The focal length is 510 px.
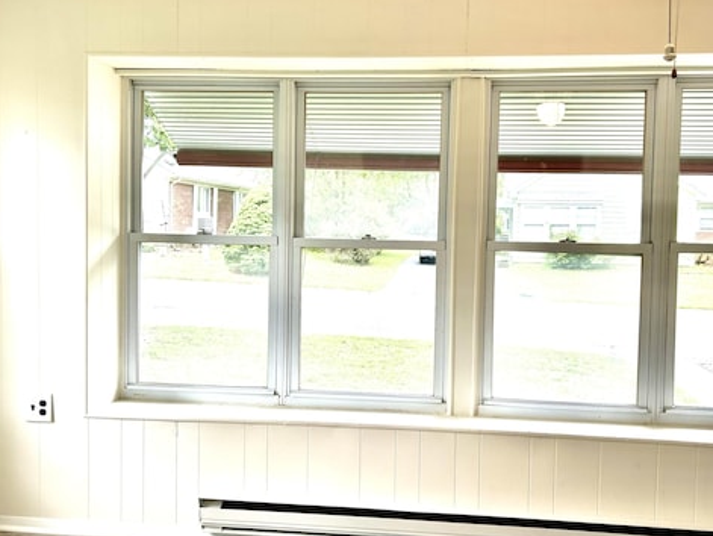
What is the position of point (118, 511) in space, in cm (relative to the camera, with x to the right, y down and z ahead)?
(-111, 115, 252)

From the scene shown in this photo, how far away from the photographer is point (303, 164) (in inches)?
102

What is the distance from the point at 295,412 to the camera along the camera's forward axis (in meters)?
2.51

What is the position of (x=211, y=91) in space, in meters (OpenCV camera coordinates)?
(-0.73, -0.90, 2.64)

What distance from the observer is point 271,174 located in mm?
2609

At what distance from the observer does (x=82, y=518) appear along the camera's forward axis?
2.54 m

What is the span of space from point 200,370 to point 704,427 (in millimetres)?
2490

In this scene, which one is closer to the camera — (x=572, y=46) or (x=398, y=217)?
(x=572, y=46)

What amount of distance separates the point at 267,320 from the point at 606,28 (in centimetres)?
208

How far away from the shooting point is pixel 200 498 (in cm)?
245

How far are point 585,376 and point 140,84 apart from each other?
267cm

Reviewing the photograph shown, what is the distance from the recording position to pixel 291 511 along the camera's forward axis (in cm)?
237

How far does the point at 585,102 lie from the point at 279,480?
7.60ft

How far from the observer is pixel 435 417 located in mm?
2417

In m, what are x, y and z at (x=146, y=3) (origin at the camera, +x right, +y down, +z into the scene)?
(-0.95, -1.21, 2.38)

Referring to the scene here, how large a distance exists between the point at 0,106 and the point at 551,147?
2615 mm

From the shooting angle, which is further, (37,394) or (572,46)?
(37,394)

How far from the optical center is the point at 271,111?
2.61 metres

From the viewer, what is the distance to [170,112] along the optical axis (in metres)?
2.68

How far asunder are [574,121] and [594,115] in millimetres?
97

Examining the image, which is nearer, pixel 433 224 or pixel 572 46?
pixel 572 46
